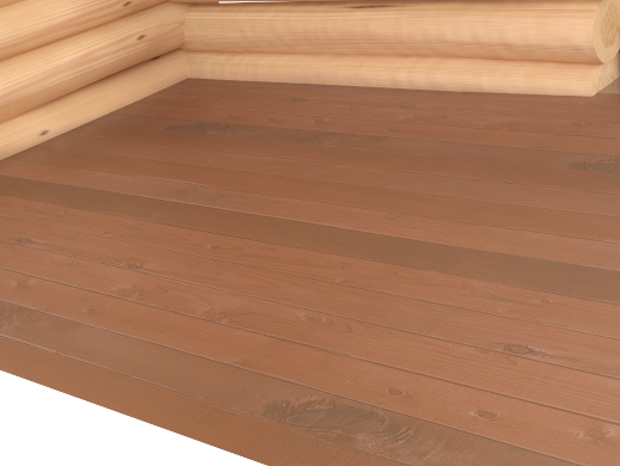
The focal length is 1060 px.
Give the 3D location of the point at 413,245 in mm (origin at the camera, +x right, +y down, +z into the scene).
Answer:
(402, 49, 4085)

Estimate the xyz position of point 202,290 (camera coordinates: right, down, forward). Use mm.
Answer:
(-408, 220, 4119)

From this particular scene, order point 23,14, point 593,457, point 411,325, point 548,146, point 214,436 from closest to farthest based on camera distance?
point 593,457 < point 214,436 < point 411,325 < point 548,146 < point 23,14

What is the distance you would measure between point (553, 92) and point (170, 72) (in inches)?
112

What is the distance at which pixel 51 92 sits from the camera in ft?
21.4

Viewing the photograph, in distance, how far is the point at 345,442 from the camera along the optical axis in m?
3.01

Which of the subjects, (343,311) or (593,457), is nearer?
(593,457)

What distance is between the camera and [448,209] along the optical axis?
433 centimetres

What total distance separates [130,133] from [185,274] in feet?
7.25

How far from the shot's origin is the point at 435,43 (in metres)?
5.81

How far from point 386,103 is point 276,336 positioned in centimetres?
248

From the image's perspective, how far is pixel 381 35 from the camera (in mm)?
6044

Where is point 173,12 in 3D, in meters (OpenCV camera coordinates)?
(-0.91, -1.47, 7.12)

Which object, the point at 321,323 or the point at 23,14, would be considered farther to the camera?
the point at 23,14

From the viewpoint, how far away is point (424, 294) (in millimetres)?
3704

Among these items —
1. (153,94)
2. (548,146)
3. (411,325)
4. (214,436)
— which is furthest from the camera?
(153,94)

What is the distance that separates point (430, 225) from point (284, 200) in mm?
841

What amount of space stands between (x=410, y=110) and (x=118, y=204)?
5.25ft

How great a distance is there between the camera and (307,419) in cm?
316

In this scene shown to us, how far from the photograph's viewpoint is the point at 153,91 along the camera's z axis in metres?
7.05

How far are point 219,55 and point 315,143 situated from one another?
193 cm

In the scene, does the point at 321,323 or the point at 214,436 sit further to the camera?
the point at 321,323

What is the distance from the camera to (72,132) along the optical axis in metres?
6.58
